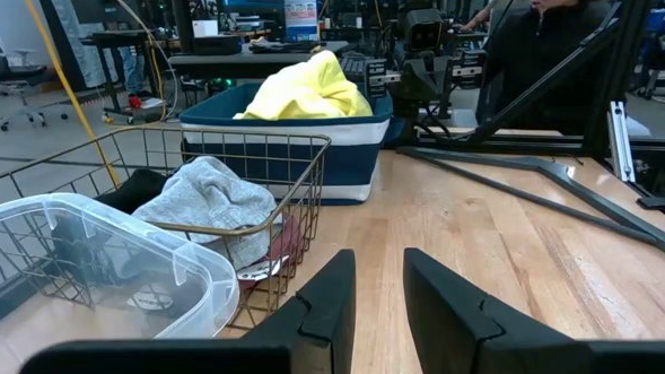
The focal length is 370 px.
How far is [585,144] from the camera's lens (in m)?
0.687

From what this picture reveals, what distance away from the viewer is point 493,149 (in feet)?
2.359

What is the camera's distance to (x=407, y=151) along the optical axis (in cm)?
72.5

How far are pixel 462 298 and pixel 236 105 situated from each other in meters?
0.656

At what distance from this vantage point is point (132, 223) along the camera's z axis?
0.656 ft

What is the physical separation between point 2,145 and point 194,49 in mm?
3732

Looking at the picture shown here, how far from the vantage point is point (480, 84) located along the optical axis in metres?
0.584

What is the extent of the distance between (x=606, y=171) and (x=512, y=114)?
188mm

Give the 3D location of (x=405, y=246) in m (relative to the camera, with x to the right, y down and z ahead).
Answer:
(0.088, 0.072, 0.435)

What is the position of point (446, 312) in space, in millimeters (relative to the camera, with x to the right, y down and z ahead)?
(22, 25, 70)

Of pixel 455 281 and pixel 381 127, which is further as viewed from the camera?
pixel 381 127

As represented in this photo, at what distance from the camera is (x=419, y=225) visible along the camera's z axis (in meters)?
0.479

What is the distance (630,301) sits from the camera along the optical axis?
0.336m

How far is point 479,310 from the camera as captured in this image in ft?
0.217

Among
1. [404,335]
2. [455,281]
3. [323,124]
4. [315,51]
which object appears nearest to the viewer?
[455,281]

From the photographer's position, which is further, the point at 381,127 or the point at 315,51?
the point at 315,51

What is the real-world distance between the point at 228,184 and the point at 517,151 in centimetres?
58.4

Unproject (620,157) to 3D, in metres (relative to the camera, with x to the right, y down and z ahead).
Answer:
(0.494, -0.051, 0.609)

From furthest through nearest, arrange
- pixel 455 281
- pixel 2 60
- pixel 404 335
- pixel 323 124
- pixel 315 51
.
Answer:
pixel 2 60
pixel 315 51
pixel 323 124
pixel 404 335
pixel 455 281

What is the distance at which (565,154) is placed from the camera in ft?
2.280

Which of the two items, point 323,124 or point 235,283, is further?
point 323,124

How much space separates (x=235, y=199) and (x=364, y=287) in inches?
6.23

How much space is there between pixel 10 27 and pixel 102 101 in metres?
1.181
